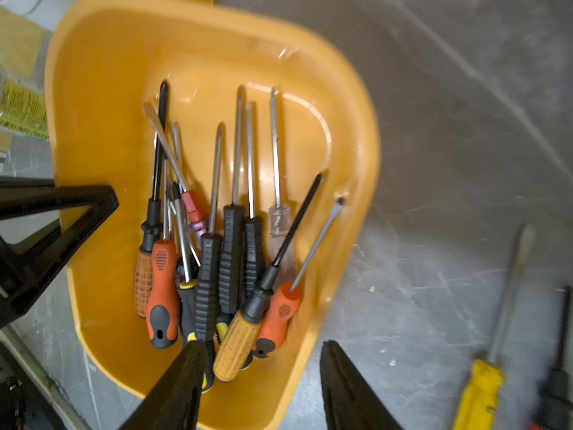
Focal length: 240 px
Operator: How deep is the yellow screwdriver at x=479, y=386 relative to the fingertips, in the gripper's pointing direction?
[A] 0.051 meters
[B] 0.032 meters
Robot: B
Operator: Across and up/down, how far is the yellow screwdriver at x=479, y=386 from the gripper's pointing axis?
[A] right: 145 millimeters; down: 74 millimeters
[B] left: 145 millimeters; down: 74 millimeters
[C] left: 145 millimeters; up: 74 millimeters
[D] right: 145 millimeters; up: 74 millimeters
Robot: A
